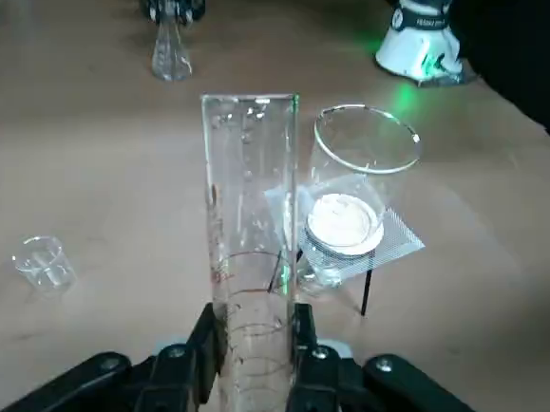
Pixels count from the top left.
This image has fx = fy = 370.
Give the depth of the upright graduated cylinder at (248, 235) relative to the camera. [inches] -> 4.8 inches from the camera.
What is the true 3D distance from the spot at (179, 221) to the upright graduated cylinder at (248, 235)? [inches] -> It's about 17.5 inches.
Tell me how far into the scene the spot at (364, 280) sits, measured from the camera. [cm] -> I'd say 50.7 centimeters.
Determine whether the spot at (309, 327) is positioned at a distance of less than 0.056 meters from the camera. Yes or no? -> No
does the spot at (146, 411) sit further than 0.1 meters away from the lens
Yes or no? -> No
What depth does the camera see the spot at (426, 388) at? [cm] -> Roughly 9.2 centimeters from the viewpoint.
